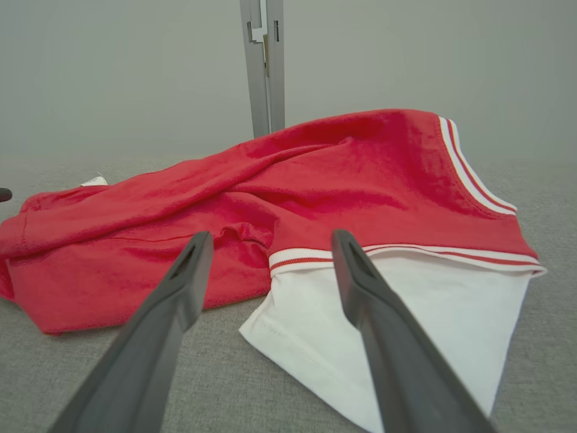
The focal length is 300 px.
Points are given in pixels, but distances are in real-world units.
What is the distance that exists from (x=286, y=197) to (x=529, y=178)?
10.94 inches

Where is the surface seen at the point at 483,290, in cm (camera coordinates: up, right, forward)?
(-4.5, 11.7, 18.7)

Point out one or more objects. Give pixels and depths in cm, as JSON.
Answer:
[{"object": "grey double post", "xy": [263, 65], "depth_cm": 60.8}, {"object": "pale wall", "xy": [56, 73], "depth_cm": 64.2}]

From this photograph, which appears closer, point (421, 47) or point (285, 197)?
point (285, 197)

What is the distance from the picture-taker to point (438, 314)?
17.6 cm

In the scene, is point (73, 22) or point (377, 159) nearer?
point (377, 159)

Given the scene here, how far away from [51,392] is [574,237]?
400 mm

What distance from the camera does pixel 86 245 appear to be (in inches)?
8.11

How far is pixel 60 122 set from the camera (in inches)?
28.32

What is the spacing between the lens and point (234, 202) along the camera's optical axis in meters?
0.257

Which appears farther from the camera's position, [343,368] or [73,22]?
[73,22]

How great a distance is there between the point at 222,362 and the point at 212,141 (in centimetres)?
62.5

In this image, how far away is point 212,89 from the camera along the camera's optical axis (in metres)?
0.641

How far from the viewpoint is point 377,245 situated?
0.712 ft

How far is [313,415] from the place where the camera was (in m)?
0.152

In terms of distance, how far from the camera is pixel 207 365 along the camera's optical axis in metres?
0.170

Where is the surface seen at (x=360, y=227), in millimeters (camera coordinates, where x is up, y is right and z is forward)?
(-9, 58, 247)

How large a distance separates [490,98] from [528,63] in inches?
3.09
